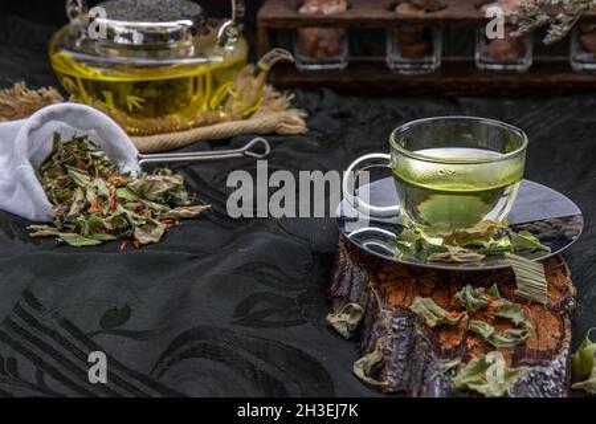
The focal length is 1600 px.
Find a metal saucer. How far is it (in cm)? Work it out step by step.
Location: (522, 215)
Endpoints: (339, 228), (583, 223)
Apparent span = √((583 − 339)² + (228 − 223)²) = 244 px
Physical span ≈ 13.8 cm
Distance from the camera = focal length × physical span ÷ apparent span = 1600 × 13.8 ÷ 244 = 90.5 cm
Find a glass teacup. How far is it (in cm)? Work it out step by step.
Location: (449, 172)
Endpoints: (345, 192), (525, 158)
Apparent span = √((525 − 345)² + (192 − 158)²) = 183 px
Physical span ≈ 10.1 cm
Distance from the camera = focal length × physical span ÷ apparent span = 1600 × 10.1 ÷ 183 = 88.3 cm
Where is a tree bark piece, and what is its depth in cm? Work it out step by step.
Location: (449, 343)
Endpoints: (333, 298), (568, 349)
Apparent span = √((568 − 333)² + (349 − 298)²) = 240 px
Physical span ≈ 12.7 cm
Distance from the camera = focal length × physical span ÷ apparent span = 1600 × 12.7 ÷ 240 = 84.7 cm
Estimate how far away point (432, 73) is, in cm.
125.1
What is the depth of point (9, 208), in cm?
100.3
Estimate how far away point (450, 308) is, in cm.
84.6
